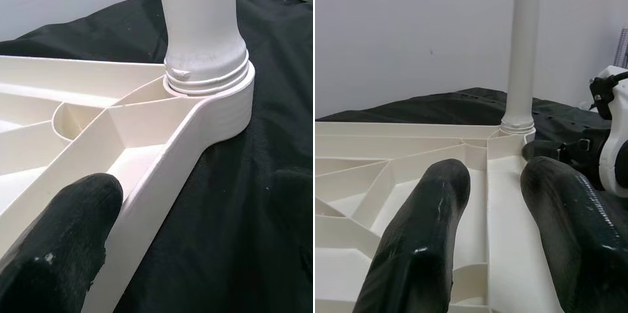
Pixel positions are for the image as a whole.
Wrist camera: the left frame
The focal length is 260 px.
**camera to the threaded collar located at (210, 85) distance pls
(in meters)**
It's 0.146 m away.

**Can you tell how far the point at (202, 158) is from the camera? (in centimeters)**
It's roughly 16.5 cm from the lens.

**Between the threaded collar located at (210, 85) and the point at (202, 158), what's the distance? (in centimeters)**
About 4.6 cm, straight-line.

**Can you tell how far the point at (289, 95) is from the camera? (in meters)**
Close to 0.196 m.

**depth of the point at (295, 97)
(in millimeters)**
Around 193 mm.

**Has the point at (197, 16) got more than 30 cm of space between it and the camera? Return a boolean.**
False

